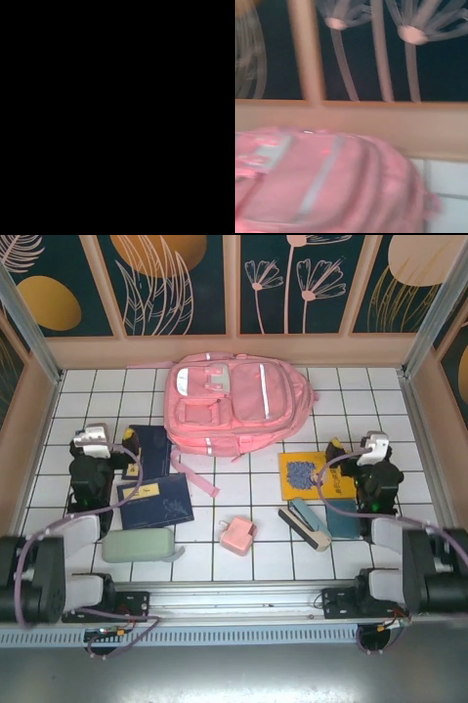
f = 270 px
The bag located at column 302, row 199: still ahead of the fingertips after they advance 300 mm in the direction they face? True or false?
false
Which way in the onboard image, up or down, gets the tool pointing at the bag located at column 302, row 199? Use a full sentence.
Seen from the hand camera, aiming at the bag located at column 302, row 199 calls for a shift down.
Do you need to move left to be aligned with the bag located at column 302, row 199? True or false?
true
